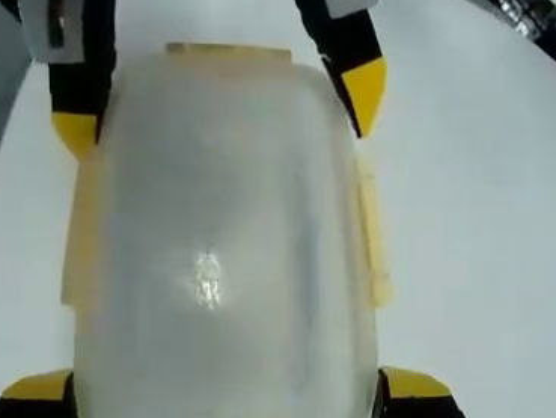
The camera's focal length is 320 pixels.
[request] I want the depth gap: how far behind the spot at pixel (131, 287) is the spot at pixel (413, 314)?
[reply] 7.7 cm.
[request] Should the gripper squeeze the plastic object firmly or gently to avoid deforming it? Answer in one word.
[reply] Gently
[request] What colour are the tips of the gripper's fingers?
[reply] Yellow and black
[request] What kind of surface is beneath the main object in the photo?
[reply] A plain white surface
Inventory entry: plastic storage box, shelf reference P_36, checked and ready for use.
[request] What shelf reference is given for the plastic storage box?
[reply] The shelf reference given is P_36.
